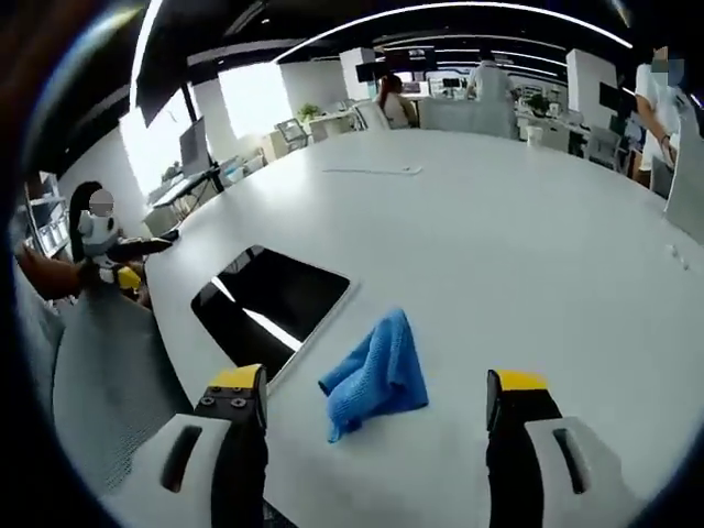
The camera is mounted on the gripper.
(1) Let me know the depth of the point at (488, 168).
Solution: 49.9cm.
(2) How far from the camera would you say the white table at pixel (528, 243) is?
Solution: 27.6cm from the camera.
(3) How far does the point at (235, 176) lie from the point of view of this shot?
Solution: Around 296.2cm.
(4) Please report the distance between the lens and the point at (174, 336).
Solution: Roughly 24.6cm from the viewpoint.
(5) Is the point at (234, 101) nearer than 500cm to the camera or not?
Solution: yep
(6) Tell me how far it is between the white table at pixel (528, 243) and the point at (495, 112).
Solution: Roughly 101.0cm in a straight line.
